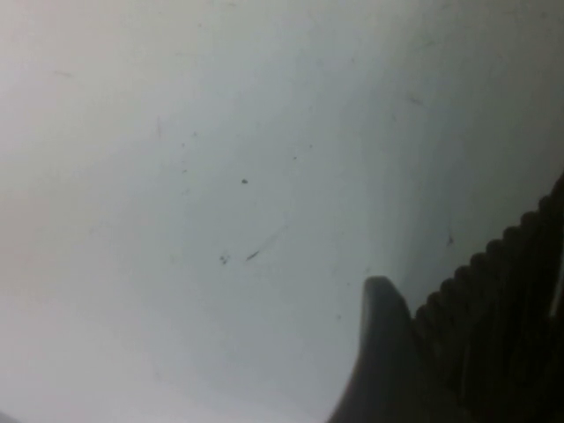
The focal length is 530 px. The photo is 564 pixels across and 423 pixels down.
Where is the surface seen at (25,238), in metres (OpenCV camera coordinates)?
(-0.100, 0.008, 0.216)

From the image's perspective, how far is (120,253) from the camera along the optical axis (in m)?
0.21

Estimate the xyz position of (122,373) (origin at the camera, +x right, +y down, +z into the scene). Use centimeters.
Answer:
(-6.4, 6.6, 22.5)

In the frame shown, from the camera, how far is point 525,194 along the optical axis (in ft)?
0.53

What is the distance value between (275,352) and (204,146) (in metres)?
0.08

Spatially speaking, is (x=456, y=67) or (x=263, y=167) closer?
(x=456, y=67)

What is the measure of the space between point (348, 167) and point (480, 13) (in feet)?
0.19

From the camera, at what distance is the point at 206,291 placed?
20.2cm

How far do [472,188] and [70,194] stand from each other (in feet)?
0.47

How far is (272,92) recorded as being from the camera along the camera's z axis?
0.17m

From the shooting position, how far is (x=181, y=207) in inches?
7.63

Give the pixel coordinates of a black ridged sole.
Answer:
(507, 299)

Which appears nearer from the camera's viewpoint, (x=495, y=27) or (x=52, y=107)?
(x=495, y=27)

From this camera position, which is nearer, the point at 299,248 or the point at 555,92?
the point at 555,92

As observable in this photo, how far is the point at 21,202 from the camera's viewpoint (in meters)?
0.21

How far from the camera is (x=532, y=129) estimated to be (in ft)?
0.52

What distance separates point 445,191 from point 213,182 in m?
0.08

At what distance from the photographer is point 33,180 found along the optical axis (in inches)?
8.12
